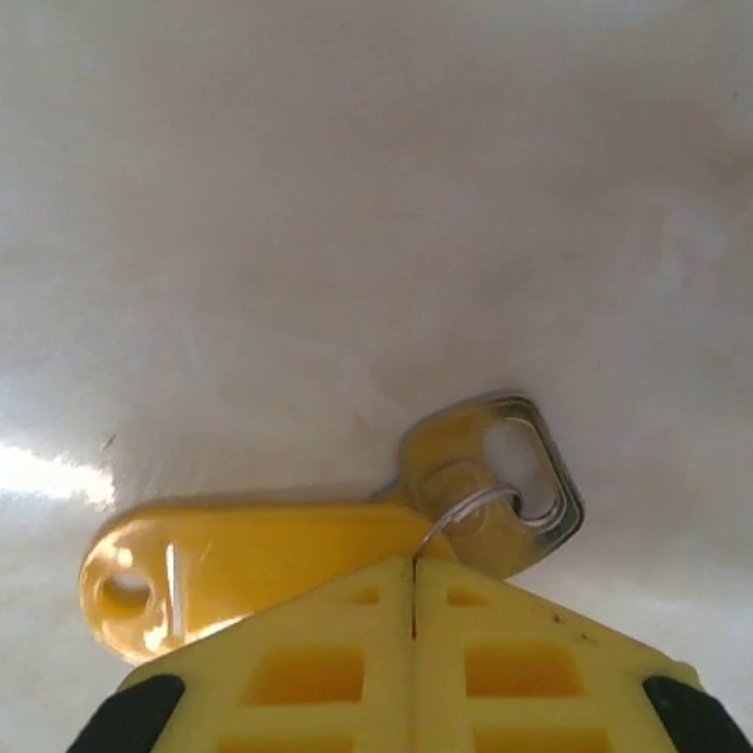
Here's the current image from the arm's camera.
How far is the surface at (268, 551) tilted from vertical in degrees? 82
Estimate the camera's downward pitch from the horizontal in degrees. 67
